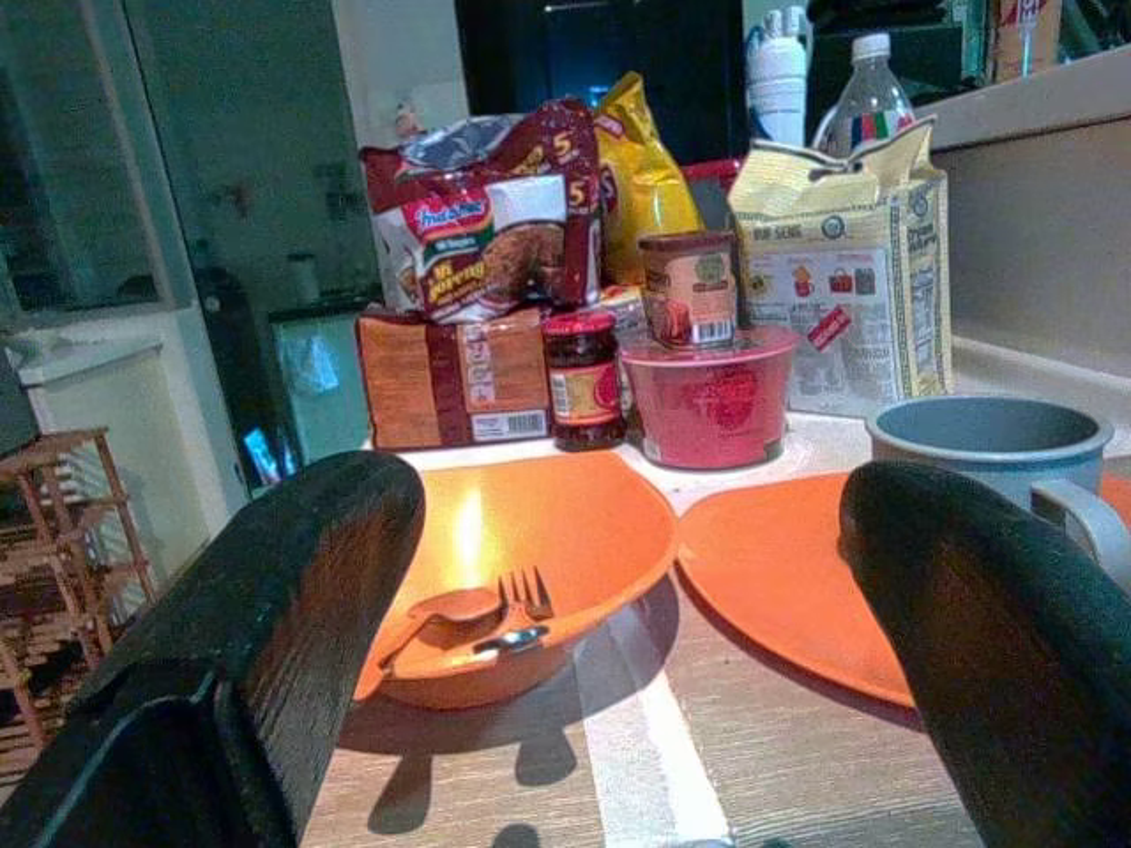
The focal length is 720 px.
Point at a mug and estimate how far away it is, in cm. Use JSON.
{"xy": [1043, 467], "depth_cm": 24.4}
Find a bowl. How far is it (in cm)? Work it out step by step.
Pixel: (713, 405)
Edge pixels: (637, 410), (785, 393)
Size in pixels = √((785 - 637)² + (410 - 393)²) = 149 px
True size ≈ 10.1 cm
Depth = focal length · true size / size in pixels = 720 · 10.1 / 149 = 48.8 cm
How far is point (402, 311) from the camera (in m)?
0.623
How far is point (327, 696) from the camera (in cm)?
7.6
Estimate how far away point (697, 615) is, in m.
0.324
